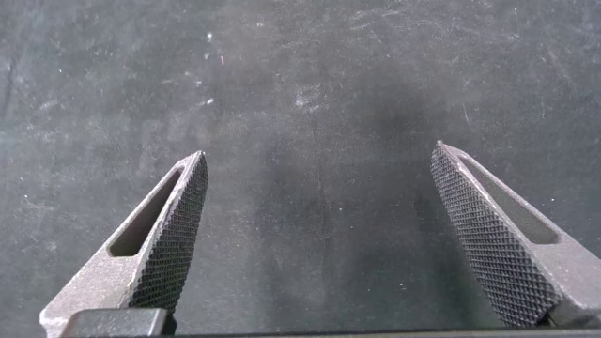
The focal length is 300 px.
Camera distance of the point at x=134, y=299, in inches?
3 inches

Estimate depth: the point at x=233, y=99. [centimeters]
23 centimeters

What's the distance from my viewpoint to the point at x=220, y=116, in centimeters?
22 centimeters

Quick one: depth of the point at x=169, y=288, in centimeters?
9 centimeters

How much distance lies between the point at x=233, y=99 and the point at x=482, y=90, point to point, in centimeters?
18 centimeters

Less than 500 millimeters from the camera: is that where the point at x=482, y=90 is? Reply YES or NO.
YES

